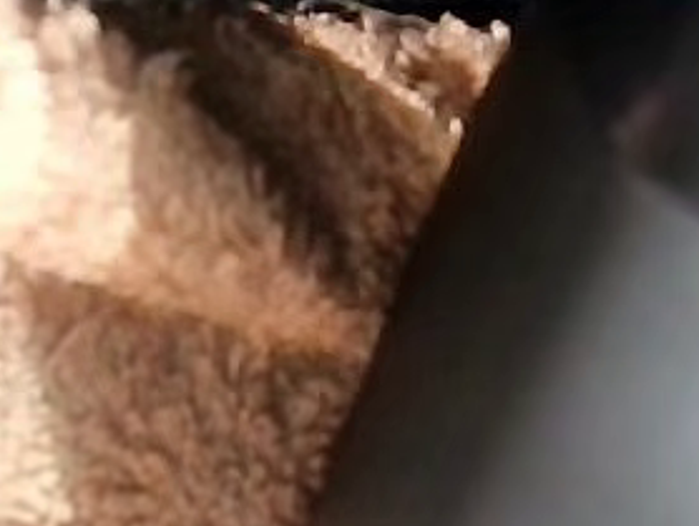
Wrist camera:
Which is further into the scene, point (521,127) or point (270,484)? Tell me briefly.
The farther one is point (270,484).
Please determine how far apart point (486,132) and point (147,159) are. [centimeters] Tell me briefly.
About 3 cm, straight-line.
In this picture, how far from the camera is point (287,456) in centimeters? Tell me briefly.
Close to 8 cm.
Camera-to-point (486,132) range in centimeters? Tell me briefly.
Roughly 7 cm.
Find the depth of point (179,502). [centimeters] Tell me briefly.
Somewhere near 8 cm.
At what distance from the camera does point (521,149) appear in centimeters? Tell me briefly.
Approximately 6 cm.
